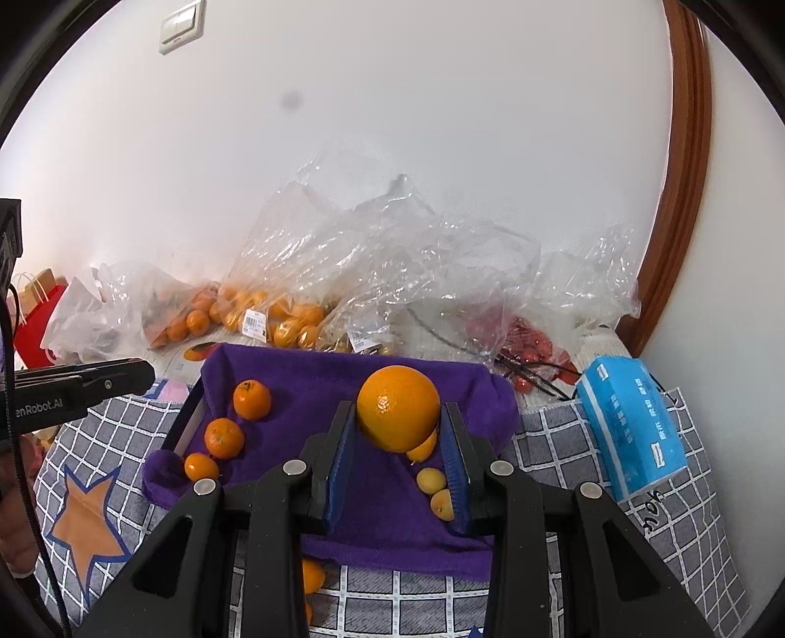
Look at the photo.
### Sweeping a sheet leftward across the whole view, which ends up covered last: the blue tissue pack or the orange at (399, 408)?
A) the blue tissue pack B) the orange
B

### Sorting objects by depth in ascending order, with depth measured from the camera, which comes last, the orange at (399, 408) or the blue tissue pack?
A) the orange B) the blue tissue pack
B

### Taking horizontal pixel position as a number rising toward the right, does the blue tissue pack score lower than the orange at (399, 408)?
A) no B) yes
A

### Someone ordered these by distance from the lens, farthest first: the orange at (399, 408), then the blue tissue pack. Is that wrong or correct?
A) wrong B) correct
A

